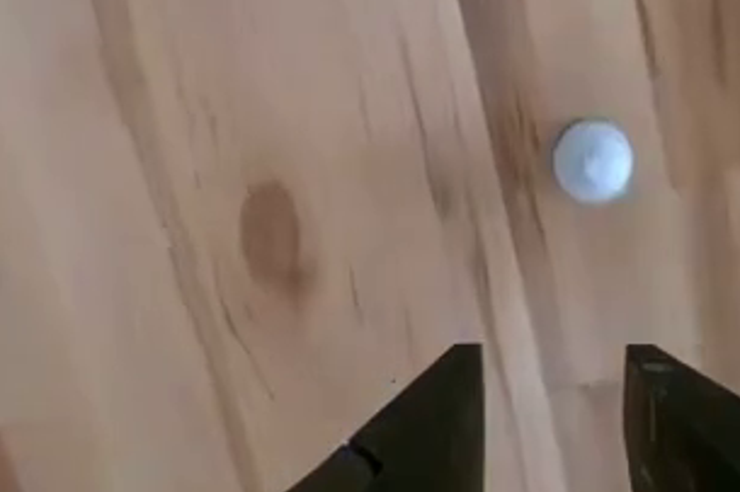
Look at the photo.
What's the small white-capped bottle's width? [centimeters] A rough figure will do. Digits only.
2
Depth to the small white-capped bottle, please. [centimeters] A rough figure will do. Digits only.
17
